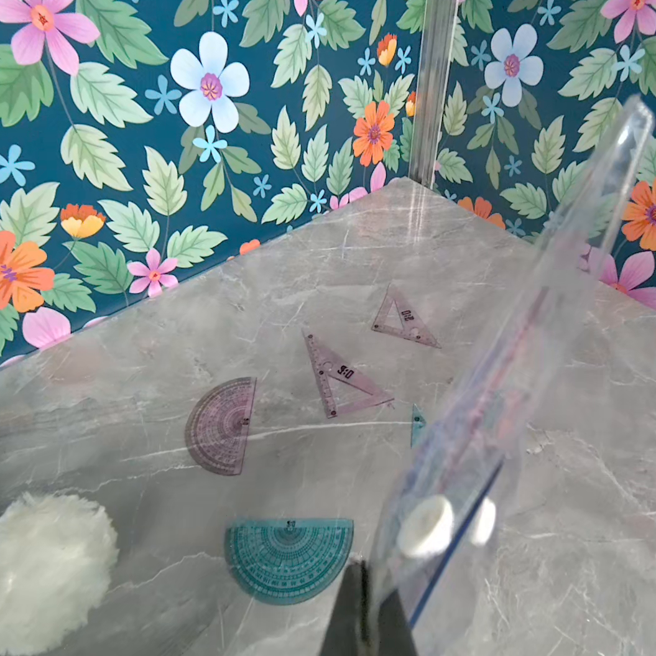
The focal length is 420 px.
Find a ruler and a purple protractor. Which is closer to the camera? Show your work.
Ruler: at (330, 369), depth ≈ 44.0 cm
Purple protractor: at (218, 423), depth ≈ 39.1 cm
Comparison: 39.1 < 44.0
Closer: purple protractor
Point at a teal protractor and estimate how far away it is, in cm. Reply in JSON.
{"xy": [285, 558], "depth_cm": 31.7}
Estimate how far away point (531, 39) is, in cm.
54.7
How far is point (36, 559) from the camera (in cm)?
20.8
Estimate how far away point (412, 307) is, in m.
0.507
